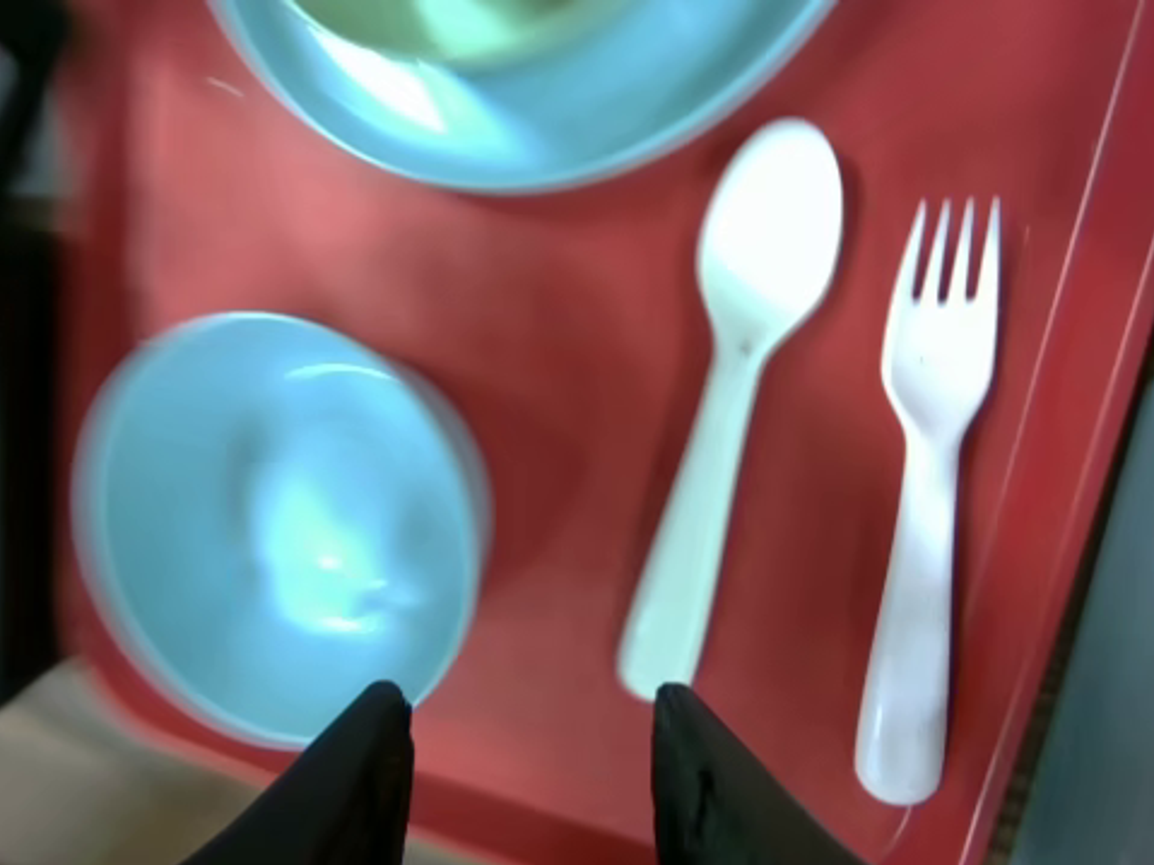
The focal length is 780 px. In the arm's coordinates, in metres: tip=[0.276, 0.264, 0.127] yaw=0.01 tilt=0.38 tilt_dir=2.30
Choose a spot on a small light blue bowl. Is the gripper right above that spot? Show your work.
Small light blue bowl: pixel (285, 507)
Spot straight below the gripper: (648, 486)
Offset right in the picture ≈ -0.117 m
Offset up in the picture ≈ -0.014 m
Picture right, in the arm's axes = (cos(yaw), sin(yaw)) = (cos(0.01), sin(0.01)) = (1.000, 0.010)
Picture up, in the arm's axes = (-sin(yaw), cos(yaw)) = (-0.010, 1.000)
Move = offset right * picture right + offset up * picture up = -0.117 * (1.000, 0.010) + (-0.014) * (-0.010, 1.000) = (-0.117, -0.015) m
Goal = tip + move = (0.276, 0.264) + (-0.117, -0.015) = (0.159, 0.249) m
Length of the move = sqrt((-0.117)^2 + (-0.015)^2) = 0.118 m
Lined up (within 0.02 m)? 0.118 >= 0.02, so no
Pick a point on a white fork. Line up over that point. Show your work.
White fork: pixel (938, 340)
Spot straight below the gripper: (648, 486)
Offset right in the picture ≈ 0.071 m
Offset up in the picture ≈ 0.043 m
Picture right, in the arm's axes = (cos(yaw), sin(yaw)) = (cos(0.01), sin(0.01)) = (1.000, 0.010)
Picture up, in the arm's axes = (-sin(yaw), cos(yaw)) = (-0.010, 1.000)
Move = offset right * picture right + offset up * picture up = 0.071 * (1.000, 0.010) + 0.043 * (-0.010, 1.000) = (0.071, 0.044) m
Goal = tip + move = (0.276, 0.264) + (0.071, 0.044) = (0.347, 0.308) m
Length of the move = sqrt(0.071^2 + 0.044^2) = 0.084 m
Already lined up (within 0.02 m)? 0.084 >= 0.02, so no
